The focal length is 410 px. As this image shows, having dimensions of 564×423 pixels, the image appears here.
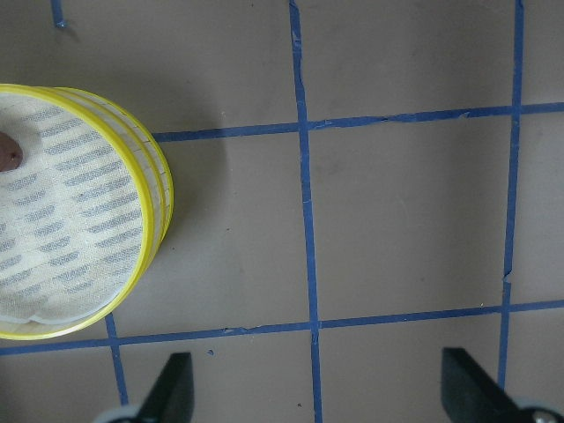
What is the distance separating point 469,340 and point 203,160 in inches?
15.53

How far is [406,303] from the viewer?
0.498 metres

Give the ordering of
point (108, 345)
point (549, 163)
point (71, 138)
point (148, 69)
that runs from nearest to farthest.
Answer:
point (71, 138) < point (148, 69) < point (549, 163) < point (108, 345)

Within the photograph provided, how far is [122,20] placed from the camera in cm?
41.7

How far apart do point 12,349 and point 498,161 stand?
0.617 m

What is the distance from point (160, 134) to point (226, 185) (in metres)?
0.090

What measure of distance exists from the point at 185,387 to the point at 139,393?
0.442 meters

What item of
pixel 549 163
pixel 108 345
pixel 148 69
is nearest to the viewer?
pixel 148 69

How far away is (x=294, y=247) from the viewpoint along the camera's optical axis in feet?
1.565

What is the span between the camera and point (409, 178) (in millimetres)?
461

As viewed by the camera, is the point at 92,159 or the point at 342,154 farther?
the point at 342,154

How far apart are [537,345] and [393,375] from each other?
0.187 meters

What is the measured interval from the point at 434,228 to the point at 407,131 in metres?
0.119

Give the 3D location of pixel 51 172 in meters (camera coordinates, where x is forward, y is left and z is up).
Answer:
(0.365, 0.212, 0.033)

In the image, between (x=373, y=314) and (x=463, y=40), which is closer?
(x=463, y=40)

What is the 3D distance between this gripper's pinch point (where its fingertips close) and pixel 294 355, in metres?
0.370

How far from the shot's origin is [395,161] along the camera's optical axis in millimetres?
456

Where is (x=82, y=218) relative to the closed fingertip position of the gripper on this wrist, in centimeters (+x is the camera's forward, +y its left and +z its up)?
(21.7, 20.0, 5.1)

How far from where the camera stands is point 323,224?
472mm

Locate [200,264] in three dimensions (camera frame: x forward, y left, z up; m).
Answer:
(0.478, 0.102, -0.066)

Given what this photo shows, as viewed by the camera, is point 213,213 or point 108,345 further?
point 108,345

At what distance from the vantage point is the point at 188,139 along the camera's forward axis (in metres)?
0.445

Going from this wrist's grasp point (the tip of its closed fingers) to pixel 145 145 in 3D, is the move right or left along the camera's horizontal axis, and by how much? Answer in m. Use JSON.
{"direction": "left", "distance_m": 0.147}

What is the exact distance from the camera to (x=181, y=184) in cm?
45.6

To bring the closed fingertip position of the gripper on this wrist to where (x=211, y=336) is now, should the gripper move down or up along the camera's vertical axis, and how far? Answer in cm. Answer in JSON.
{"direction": "down", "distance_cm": 9.6}

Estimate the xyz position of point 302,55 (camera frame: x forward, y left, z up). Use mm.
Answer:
(430, -16, 162)

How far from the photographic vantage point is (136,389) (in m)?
0.511
